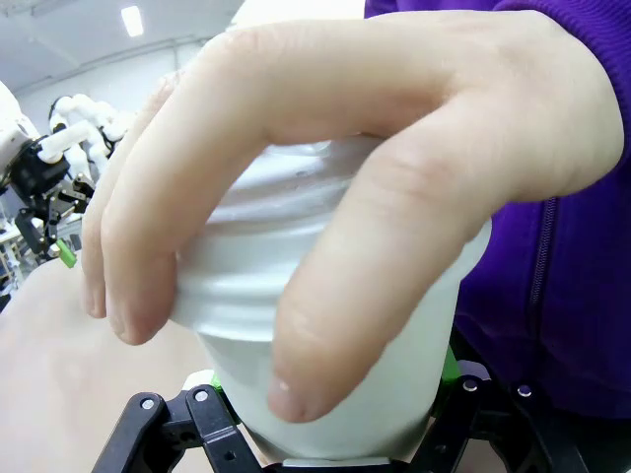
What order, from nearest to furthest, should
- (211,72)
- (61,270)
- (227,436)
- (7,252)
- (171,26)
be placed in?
(211,72) < (227,436) < (61,270) < (7,252) < (171,26)

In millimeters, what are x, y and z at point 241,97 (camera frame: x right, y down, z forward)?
(-14, -27, 61)

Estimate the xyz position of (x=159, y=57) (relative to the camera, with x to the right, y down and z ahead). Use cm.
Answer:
(-263.3, -315.6, 508.4)

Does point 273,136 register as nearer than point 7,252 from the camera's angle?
Yes

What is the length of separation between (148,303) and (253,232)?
0.030 meters

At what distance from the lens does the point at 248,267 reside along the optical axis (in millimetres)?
71

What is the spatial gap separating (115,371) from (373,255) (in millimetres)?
378

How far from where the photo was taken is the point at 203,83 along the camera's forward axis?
61 millimetres

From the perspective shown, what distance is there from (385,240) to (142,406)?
8.9 cm

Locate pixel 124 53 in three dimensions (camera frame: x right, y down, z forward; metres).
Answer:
(-3.168, -3.174, 4.774)

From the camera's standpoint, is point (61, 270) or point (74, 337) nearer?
point (74, 337)

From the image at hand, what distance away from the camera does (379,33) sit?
62 millimetres

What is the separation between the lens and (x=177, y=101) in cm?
6.3

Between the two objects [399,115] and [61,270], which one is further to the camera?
[61,270]

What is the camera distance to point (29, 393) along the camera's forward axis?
0.294m

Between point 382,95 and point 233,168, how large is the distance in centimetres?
3.2

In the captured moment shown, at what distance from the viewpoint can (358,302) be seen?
0.054 meters

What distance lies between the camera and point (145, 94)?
5183mm

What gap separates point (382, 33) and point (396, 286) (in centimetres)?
4.9

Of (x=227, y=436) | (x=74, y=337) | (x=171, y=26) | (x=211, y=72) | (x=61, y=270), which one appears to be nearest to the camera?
(x=211, y=72)

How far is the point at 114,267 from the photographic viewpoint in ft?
0.229

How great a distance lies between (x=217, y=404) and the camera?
0.095 metres

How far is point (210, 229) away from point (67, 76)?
6754 mm
